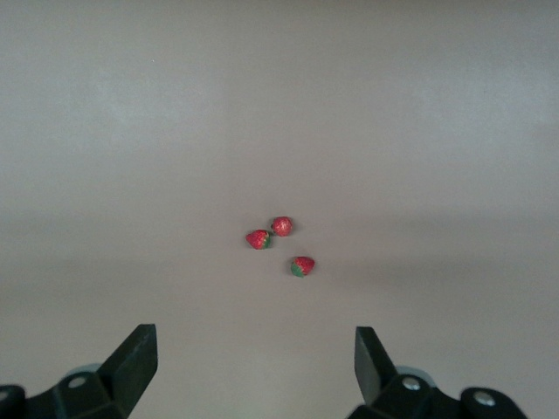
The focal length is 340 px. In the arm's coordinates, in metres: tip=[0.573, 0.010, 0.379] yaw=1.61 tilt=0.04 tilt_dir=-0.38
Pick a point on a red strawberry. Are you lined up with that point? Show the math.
Red strawberry: at (258, 239)
Where the gripper would land: (276, 210)
Offset right in the picture ≈ -0.028 m
Offset up in the picture ≈ -0.041 m
Picture right, in the arm's axes = (cos(yaw), sin(yaw)) = (cos(1.61), sin(1.61)) = (-0.039, 0.999)
Picture up, in the arm's axes = (-sin(yaw), cos(yaw)) = (-0.999, -0.039)
Move = offset right × picture right + offset up × picture up = -0.028 × (-0.039, 0.999) + (-0.041) × (-0.999, -0.039) = (0.042, -0.026) m
Goal = tip + move = (0.573, 0.010) + (0.042, -0.026) = (0.615, -0.016) m
Length of the move = √(0.042² + (-0.026)²) = 0.049 m
Lined up (within 0.02 m)? 0.049 ≥ 0.02, so no
